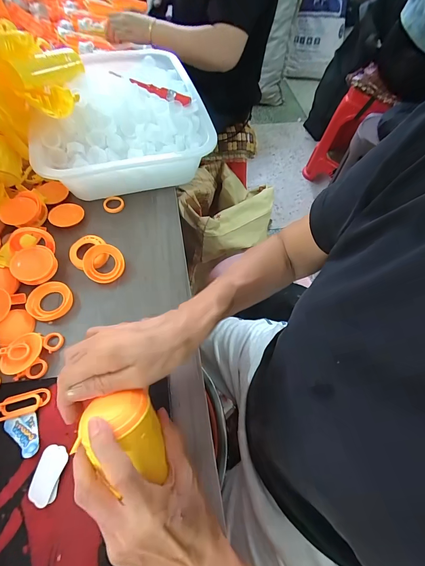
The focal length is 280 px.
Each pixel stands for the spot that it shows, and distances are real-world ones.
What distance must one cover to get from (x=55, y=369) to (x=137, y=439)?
0.653 feet

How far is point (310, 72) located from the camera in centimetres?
189.4

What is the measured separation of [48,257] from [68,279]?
1.68 inches

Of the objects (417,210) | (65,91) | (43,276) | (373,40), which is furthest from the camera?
(373,40)

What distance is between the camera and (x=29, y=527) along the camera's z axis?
281 millimetres

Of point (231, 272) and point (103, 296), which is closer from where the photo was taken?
point (231, 272)

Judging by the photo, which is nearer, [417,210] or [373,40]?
[417,210]

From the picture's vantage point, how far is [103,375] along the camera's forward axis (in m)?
0.23

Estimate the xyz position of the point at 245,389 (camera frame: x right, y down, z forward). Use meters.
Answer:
(0.054, 0.174, 0.458)

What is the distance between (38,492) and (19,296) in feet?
0.80

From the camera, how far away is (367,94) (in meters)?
1.18

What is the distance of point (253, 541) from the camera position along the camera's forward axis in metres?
0.39

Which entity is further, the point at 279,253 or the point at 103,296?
the point at 103,296

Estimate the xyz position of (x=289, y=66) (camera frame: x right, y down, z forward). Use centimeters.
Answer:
(48.3, -135.9, 176.4)

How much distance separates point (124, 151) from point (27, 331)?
31.6 centimetres

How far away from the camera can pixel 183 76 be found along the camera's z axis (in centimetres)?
61.0

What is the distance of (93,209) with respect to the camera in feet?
1.61

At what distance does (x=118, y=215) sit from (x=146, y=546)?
44.2cm

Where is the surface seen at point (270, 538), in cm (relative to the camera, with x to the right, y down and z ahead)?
(7.6, 33.4, 36.7)

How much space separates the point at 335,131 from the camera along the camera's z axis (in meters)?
1.31

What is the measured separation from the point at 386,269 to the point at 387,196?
0.203 feet

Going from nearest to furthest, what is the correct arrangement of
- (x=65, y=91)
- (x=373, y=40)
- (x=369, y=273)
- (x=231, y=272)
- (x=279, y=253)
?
(x=369, y=273) < (x=231, y=272) < (x=279, y=253) < (x=65, y=91) < (x=373, y=40)

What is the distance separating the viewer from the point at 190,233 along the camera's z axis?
0.81 m
